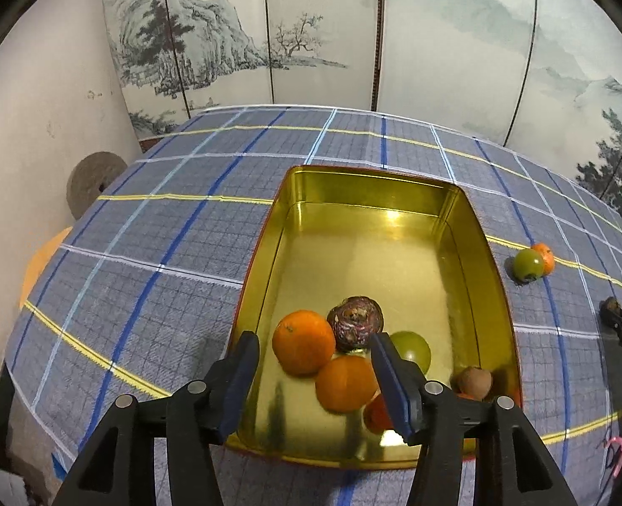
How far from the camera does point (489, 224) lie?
257 mm

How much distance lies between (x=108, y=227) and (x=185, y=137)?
0.255 metres

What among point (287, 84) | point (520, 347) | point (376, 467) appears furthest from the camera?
point (287, 84)

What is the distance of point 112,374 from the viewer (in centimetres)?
15.2

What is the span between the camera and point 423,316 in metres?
0.187

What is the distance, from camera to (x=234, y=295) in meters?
0.204

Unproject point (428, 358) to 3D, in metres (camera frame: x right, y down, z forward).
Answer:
(0.073, 0.064, 0.138)

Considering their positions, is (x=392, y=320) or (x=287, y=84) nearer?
(x=392, y=320)

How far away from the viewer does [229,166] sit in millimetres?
339

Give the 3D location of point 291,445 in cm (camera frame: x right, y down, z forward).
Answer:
(-1.2, 12.0, 12.9)

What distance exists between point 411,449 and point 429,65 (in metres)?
0.901

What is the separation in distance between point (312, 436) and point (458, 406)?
10.6 centimetres

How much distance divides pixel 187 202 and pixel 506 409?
340mm

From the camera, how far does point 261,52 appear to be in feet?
2.717

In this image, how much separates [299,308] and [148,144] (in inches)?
67.33

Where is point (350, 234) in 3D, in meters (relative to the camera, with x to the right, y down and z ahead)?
(0.038, -0.018, 0.244)

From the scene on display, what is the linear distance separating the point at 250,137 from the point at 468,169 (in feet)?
1.193

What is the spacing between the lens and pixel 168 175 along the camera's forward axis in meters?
0.340

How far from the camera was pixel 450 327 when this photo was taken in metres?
0.179

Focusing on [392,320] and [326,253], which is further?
[326,253]

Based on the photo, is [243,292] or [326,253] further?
[326,253]

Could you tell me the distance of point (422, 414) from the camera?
0.064 meters

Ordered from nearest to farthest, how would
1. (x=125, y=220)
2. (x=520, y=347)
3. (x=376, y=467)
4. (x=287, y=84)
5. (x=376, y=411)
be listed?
(x=376, y=467)
(x=376, y=411)
(x=520, y=347)
(x=125, y=220)
(x=287, y=84)
